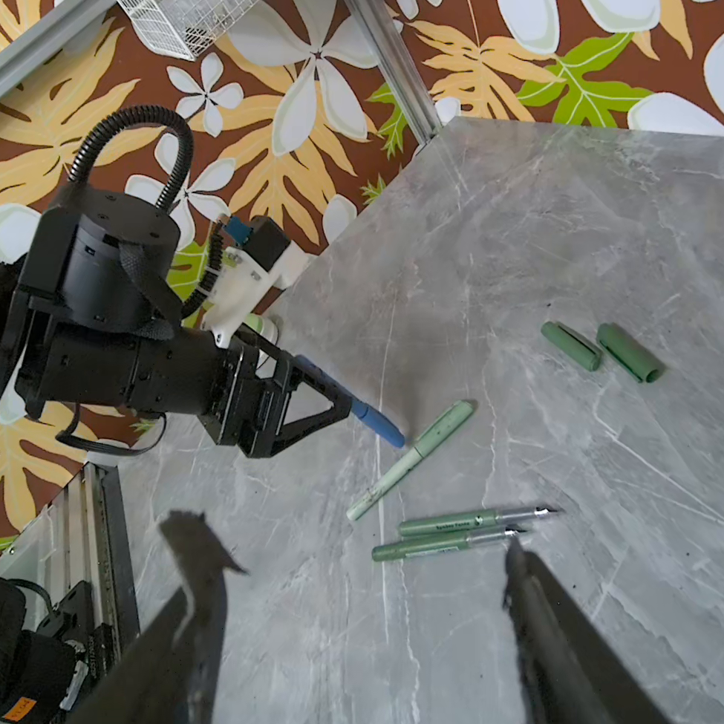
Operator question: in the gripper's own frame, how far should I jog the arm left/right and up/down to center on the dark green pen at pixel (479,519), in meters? 0.089 m right, then 0.213 m down
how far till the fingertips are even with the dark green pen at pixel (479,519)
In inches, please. 7.7 in
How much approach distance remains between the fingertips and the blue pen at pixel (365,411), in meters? 0.275 m
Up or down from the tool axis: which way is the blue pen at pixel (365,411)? down
